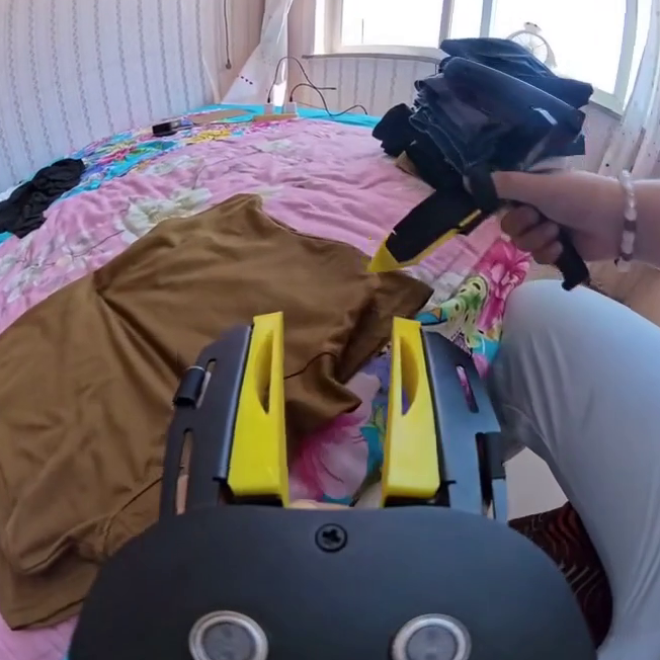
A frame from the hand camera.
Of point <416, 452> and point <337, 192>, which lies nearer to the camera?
Point <416, 452>
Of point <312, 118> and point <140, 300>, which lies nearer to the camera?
Point <140, 300>
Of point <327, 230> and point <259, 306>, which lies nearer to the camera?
Point <259, 306>
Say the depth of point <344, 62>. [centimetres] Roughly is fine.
137 centimetres
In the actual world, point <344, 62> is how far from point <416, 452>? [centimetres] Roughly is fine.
222 centimetres
